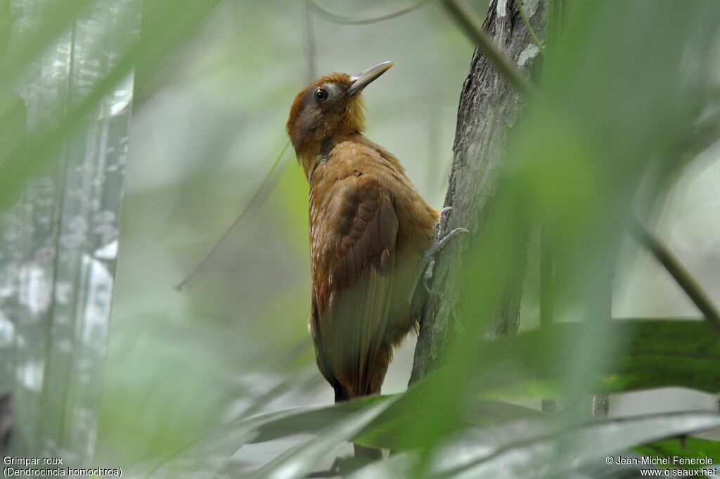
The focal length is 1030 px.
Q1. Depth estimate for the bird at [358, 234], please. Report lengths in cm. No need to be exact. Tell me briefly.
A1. The z-distance from the camera to the bird at [358, 234] is 49 cm.

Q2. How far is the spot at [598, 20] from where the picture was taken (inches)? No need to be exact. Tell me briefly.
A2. The estimated depth of the spot at [598, 20] from the camera is 9 in.

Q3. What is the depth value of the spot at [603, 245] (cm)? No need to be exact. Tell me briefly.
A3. The depth of the spot at [603, 245] is 22 cm.

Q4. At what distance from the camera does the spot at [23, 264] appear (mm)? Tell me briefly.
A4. The camera sees the spot at [23, 264] at a depth of 273 mm.

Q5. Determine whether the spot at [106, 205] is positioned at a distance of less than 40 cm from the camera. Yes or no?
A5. Yes.

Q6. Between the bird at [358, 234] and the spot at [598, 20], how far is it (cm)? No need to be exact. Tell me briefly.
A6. The estimated distance from the bird at [358, 234] to the spot at [598, 20] is 28 cm.

